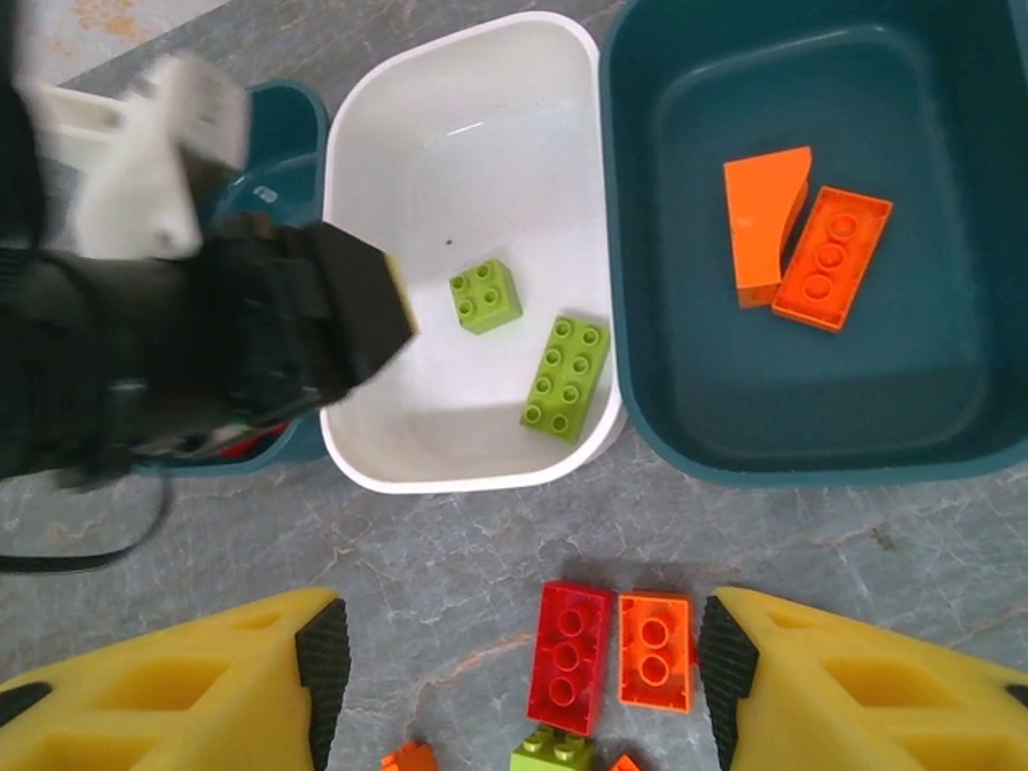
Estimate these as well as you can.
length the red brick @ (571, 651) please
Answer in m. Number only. 0.067
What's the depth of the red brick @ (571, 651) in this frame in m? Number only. 0.303
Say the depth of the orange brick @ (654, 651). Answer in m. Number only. 0.285
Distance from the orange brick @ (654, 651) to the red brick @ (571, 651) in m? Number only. 0.041
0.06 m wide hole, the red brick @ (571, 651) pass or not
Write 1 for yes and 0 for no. 1
